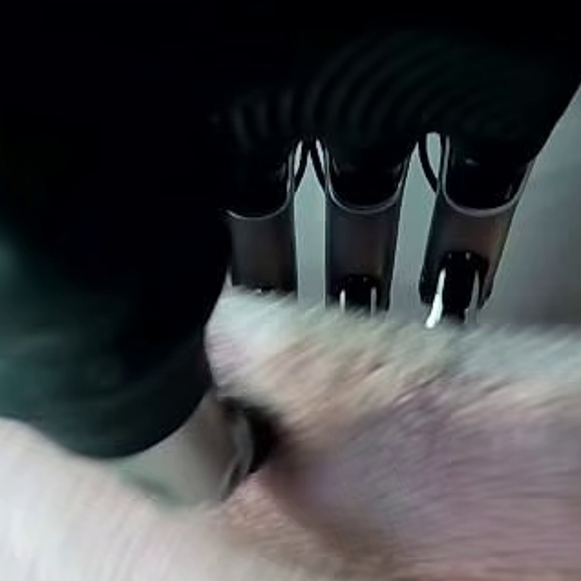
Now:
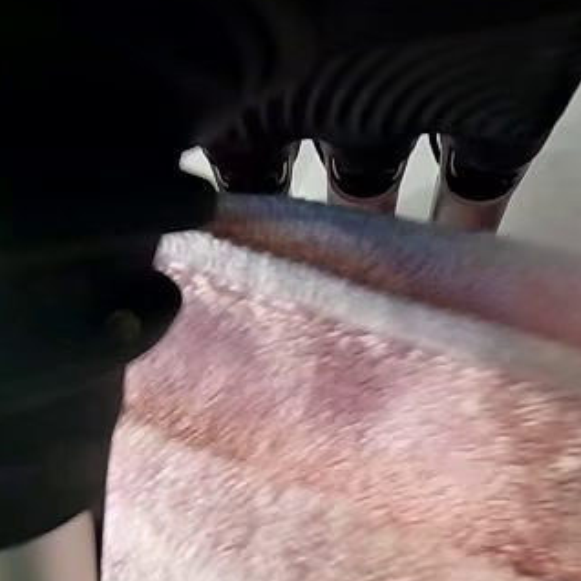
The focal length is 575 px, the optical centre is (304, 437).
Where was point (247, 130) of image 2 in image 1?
on the gripper
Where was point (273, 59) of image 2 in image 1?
on the gripper
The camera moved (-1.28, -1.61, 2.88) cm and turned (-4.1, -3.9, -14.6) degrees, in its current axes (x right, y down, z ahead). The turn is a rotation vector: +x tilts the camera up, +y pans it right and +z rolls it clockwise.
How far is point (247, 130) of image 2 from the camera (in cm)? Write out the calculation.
In image 1: it moves with the camera, so can't triangulate
Estimated depth ≈ 8.0 cm
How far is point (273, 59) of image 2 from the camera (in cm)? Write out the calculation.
In image 1: it moves with the camera, so can't triangulate
Estimated depth ≈ 6.3 cm
